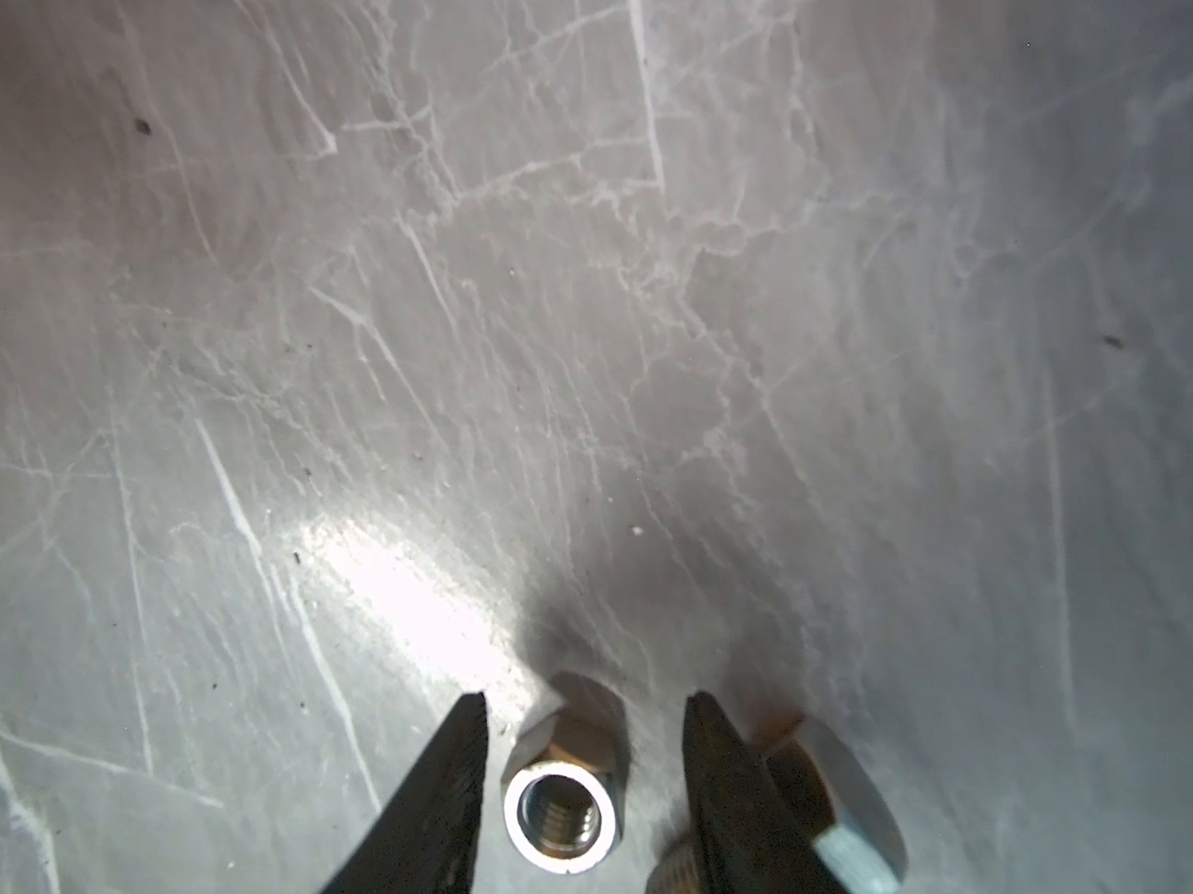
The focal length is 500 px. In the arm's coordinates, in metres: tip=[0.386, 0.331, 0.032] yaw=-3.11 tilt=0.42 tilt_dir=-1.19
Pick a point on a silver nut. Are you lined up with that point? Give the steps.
Silver nut: at (561, 813)
Spot straight below the gripper: (590, 675)
Offset right in the picture: about -0.006 m
Offset up in the picture: about -0.023 m
Picture right, in the arm's axes = (cos(yaw), sin(yaw)) = (cos(-3.11), sin(-3.11)) = (-1.000, -0.032)
Picture up, in the arm's axes = (-sin(yaw), cos(yaw)) = (0.032, -1.000)
Move = offset right * picture right + offset up * picture up = -0.006 * (-1.000, -0.032) + (-0.023) * (0.032, -1.000) = (0.005, 0.023) m
Goal = tip + move = (0.386, 0.331) + (0.005, 0.023) = (0.391, 0.354) m
Distance to move = sqrt(0.005^2 + 0.023^2) = 0.024 m
Lined up (within 0.02 m)? 0.024 >= 0.02, so no
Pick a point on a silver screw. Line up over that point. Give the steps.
Silver screw: at (847, 804)
Spot straight below the gripper: (590, 675)
Offset right in the picture: about 0.046 m
Offset up in the picture: about -0.006 m
Picture right, in the arm's axes = (cos(yaw), sin(yaw)) = (cos(-3.11), sin(-3.11)) = (-1.000, -0.032)
Picture up, in the arm's axes = (-sin(yaw), cos(yaw)) = (0.032, -1.000)
Move = offset right * picture right + offset up * picture up = 0.046 * (-1.000, -0.032) + (-0.006) * (0.032, -1.000) = (-0.046, 0.005) m
Goal = tip + move = (0.386, 0.331) + (-0.046, 0.005) = (0.340, 0.336) m
Distance to move = sqrt((-0.046)^2 + 0.005^2) = 0.046 m
Lined up to begin with (within 0.02 m)? 0.046 >= 0.02, so no
